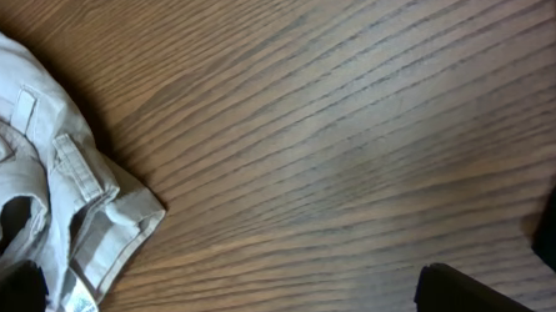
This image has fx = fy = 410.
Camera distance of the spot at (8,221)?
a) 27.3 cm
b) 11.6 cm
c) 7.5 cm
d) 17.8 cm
a)
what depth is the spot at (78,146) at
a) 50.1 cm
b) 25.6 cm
b)
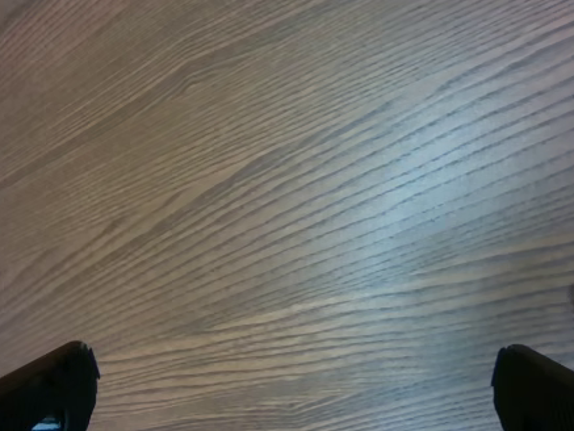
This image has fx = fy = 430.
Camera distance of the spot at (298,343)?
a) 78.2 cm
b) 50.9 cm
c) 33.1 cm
c)
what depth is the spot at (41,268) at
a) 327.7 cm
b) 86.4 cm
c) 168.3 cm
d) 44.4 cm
d)
